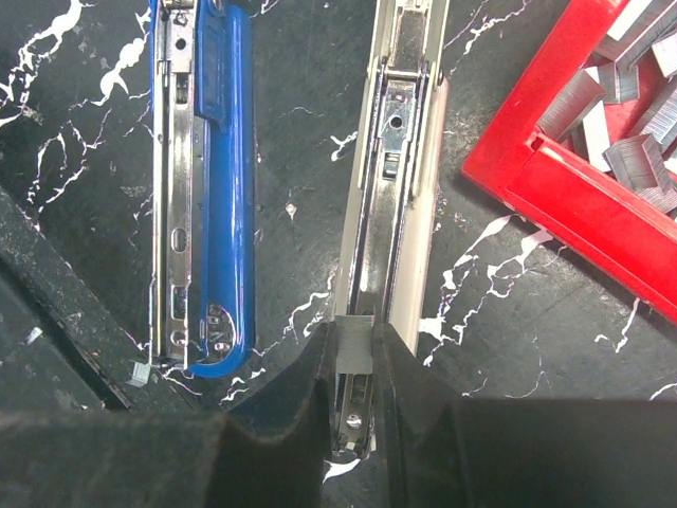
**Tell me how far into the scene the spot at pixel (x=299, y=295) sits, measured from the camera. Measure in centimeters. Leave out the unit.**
19.6

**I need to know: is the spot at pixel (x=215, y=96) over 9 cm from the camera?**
Yes.

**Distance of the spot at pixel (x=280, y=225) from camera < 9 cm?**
No.

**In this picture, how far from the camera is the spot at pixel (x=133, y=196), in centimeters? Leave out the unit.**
20.7

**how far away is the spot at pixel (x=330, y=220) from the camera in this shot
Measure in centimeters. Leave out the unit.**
19.0

